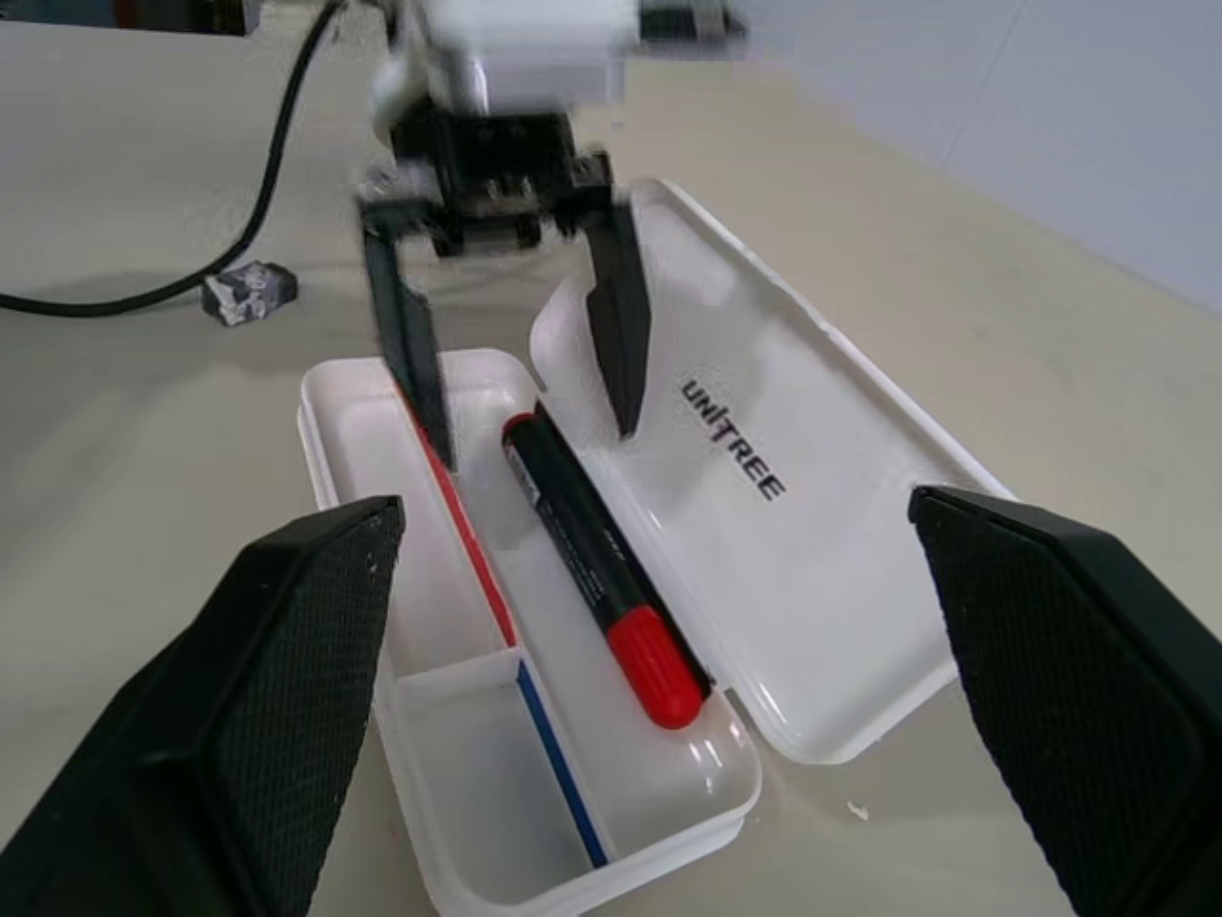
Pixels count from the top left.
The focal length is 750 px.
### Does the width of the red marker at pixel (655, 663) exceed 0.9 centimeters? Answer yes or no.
Yes.

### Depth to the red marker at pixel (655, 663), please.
21.6 centimeters.

